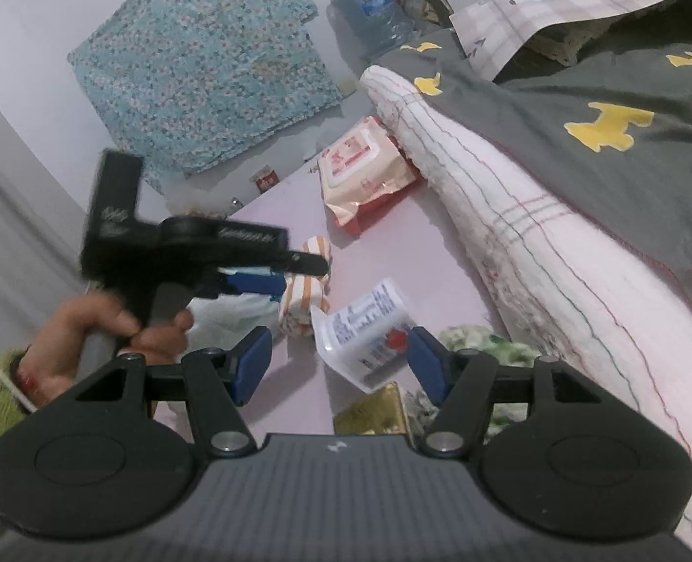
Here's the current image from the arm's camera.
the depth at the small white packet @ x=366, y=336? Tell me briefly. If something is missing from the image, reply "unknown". 23.4 cm, roughly.
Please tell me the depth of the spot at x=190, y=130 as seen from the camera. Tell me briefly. About 173.6 cm.
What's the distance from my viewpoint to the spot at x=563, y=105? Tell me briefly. About 26.3 cm.
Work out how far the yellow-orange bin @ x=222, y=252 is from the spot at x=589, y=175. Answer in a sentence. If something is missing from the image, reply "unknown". unknown
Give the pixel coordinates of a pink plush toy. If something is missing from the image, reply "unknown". unknown
